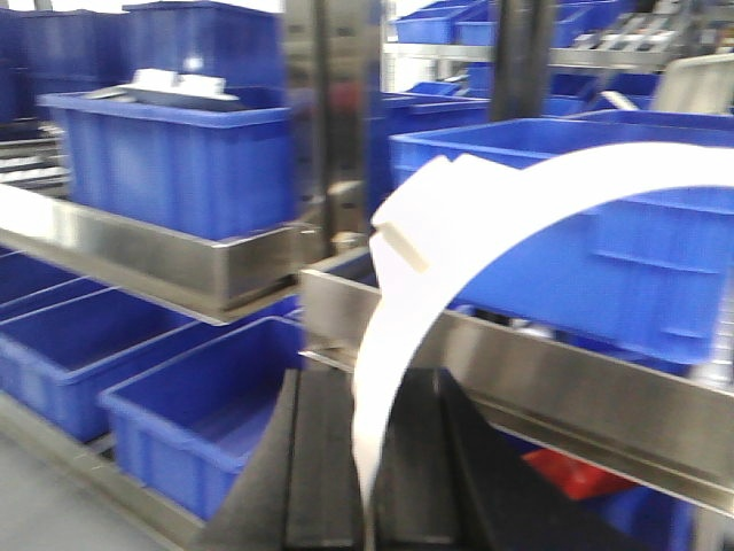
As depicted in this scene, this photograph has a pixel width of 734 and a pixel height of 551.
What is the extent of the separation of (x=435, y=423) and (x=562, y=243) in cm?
44.9

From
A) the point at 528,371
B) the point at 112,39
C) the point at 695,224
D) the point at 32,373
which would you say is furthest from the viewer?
the point at 32,373

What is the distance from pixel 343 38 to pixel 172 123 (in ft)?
0.757

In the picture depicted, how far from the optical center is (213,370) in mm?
1219

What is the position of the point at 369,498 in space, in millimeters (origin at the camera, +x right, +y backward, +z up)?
(0, -88, -37)

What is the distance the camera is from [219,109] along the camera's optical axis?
73.1cm

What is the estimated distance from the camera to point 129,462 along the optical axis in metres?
1.107

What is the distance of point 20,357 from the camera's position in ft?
3.951

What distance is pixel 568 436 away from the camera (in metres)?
0.511

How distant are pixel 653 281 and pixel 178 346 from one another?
1017 millimetres

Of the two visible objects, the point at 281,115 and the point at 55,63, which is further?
the point at 55,63

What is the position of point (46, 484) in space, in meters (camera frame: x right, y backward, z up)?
(-0.740, -1.309, -0.525)

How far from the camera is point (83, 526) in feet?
3.947

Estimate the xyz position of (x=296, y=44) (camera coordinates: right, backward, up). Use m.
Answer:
(-0.083, -0.665, 0.251)

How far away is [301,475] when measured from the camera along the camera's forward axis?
0.081m

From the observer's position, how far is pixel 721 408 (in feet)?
1.460

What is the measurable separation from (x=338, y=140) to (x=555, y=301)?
0.326 m

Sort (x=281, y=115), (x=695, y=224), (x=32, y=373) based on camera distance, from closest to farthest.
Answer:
1. (x=695, y=224)
2. (x=281, y=115)
3. (x=32, y=373)

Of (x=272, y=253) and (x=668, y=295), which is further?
(x=272, y=253)

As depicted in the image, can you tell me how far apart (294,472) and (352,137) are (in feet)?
2.079

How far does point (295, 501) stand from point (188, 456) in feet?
3.195

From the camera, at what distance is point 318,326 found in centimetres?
64.5

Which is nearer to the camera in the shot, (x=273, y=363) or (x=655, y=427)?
(x=655, y=427)
